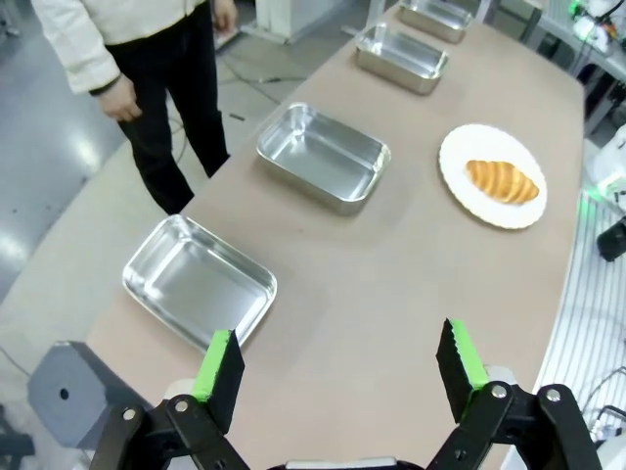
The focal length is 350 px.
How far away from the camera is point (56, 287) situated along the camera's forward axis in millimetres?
1342

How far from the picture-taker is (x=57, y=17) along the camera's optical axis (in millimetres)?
439

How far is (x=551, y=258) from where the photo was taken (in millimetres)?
523

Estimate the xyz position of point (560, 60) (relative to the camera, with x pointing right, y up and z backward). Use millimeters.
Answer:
(1491, 1081, -1559)

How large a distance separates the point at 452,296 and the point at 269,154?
355 mm

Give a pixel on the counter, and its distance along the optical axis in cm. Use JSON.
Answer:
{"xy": [391, 295], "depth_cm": 48.3}

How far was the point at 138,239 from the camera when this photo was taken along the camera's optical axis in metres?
1.47

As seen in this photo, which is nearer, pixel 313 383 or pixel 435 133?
pixel 313 383

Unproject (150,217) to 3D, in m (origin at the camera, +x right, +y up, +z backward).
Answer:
(-0.747, 0.102, -1.511)

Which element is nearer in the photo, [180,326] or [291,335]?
[180,326]

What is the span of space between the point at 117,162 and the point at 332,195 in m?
1.58

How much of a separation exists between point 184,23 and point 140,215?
1.02 meters

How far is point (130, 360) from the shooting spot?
41.8cm

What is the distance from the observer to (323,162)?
0.57 meters

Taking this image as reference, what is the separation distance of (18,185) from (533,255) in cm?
236.3

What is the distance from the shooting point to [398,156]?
0.59 meters

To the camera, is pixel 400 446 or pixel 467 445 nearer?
pixel 467 445

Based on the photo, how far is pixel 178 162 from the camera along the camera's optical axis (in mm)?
1635
